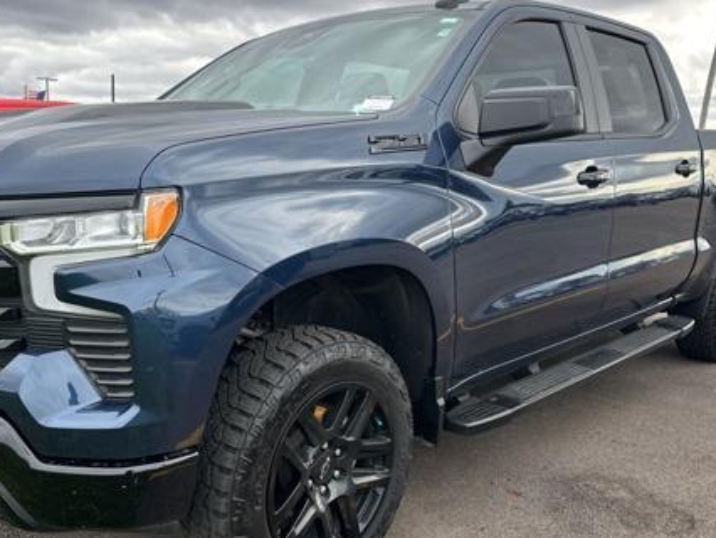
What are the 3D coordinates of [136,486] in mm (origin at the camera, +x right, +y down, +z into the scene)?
(-554, 546, 2009)

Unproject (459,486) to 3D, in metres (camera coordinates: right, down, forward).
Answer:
(0.42, 0.91, 3.43)

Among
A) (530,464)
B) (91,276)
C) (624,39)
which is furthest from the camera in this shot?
(624,39)

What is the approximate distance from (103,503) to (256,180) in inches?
36.9

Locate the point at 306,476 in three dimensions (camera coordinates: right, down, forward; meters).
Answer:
(-0.15, 0.61, 2.40)

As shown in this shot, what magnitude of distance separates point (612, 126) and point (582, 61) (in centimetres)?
33

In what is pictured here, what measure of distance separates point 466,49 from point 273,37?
45.5 inches

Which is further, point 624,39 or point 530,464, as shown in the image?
point 624,39

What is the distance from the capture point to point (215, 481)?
2157mm

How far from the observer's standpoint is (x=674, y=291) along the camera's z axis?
466 centimetres

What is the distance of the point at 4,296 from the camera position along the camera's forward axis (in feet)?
6.52

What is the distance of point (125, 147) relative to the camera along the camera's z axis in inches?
82.0

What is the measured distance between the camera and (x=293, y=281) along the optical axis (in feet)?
7.40

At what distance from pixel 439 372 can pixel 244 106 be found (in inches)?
46.6

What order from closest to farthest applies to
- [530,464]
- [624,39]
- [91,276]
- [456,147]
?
1. [91,276]
2. [456,147]
3. [530,464]
4. [624,39]

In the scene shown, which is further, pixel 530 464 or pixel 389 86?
pixel 530 464

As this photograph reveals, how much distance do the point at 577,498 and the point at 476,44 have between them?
1818 millimetres

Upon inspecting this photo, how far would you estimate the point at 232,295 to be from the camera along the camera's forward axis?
2075mm

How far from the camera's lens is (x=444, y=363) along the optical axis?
286 centimetres

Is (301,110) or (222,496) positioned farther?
(301,110)

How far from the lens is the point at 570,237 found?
342 cm

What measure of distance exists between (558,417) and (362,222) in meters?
2.32

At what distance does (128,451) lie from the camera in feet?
6.46
